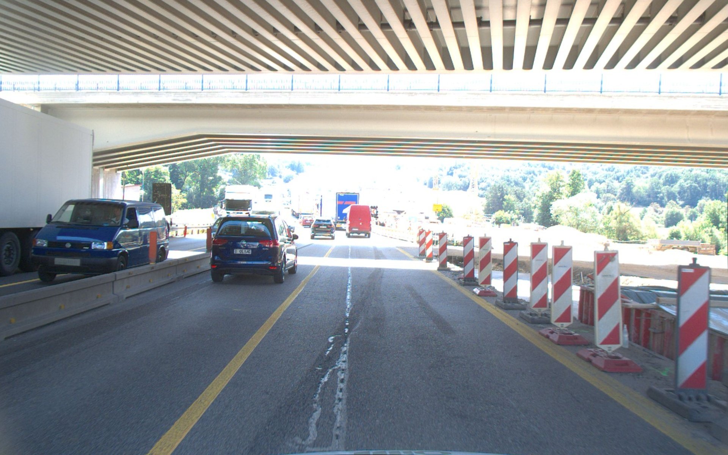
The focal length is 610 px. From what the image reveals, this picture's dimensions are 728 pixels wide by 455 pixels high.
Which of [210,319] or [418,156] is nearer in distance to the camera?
[210,319]

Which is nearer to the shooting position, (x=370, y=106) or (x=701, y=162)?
(x=370, y=106)

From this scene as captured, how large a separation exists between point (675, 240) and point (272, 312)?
44148 mm

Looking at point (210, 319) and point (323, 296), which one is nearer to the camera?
point (210, 319)

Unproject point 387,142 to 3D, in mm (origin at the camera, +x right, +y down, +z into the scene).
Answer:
(1002, -4378, 34673)

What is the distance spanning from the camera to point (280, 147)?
37.6 m

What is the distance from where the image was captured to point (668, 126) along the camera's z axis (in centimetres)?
2793

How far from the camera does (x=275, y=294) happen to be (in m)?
12.9

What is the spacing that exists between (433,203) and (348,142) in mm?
8010

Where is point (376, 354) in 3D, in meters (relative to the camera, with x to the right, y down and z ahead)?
(0.07, 1.48, 7.30)

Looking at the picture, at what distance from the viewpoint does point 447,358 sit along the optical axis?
708cm

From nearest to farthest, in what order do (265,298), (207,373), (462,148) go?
(207,373)
(265,298)
(462,148)

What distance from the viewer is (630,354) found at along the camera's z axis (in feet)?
24.8

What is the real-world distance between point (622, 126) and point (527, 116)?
430 centimetres

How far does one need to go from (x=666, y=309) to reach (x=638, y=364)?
2.49 meters

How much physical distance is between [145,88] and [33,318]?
27486mm

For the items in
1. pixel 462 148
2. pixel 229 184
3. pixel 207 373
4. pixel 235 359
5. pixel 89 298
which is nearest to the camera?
pixel 207 373

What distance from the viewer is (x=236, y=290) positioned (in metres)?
13.6

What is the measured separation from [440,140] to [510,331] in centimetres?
2403

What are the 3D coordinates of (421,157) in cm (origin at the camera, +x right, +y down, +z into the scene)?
(340, -411, 4006)

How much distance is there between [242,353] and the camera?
281 inches

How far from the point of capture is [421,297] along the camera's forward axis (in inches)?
508

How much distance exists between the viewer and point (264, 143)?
36017mm
